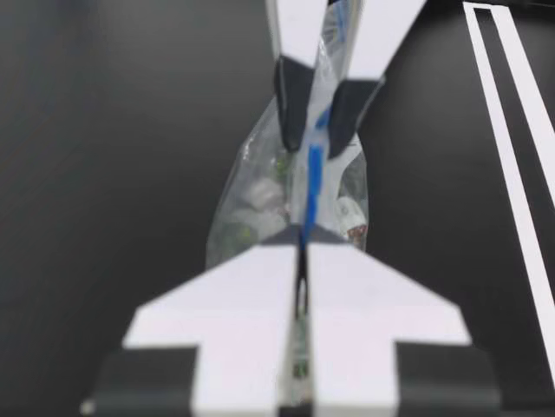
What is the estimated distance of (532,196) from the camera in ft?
1.21

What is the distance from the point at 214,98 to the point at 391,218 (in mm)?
166

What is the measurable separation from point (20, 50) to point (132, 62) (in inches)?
3.65

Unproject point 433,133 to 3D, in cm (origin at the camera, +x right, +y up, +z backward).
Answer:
(10.2, 5.3, -40.9)

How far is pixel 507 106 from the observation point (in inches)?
17.16

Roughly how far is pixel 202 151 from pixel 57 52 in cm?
17.3

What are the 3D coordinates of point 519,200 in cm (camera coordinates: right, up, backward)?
(14.9, 0.3, -36.7)

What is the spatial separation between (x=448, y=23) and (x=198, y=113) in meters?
0.27

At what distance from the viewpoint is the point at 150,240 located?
324 mm

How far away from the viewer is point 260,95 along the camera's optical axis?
424 millimetres

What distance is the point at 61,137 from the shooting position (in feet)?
1.24

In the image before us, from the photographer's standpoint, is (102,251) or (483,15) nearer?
(102,251)

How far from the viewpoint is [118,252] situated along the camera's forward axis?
0.32m

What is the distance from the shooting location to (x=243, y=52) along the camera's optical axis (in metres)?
0.47

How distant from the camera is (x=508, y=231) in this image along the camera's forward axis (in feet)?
1.14

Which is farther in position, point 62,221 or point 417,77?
point 417,77

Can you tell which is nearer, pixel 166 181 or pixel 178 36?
pixel 166 181

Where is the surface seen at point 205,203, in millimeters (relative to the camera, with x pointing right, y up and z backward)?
(-56, 1, -345)

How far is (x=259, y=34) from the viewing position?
486mm

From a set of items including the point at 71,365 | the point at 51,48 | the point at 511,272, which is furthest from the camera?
the point at 51,48

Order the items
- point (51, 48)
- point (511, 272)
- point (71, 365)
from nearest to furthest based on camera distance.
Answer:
point (71, 365) → point (511, 272) → point (51, 48)

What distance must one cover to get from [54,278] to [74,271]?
11 millimetres

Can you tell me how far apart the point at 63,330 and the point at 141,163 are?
126 mm
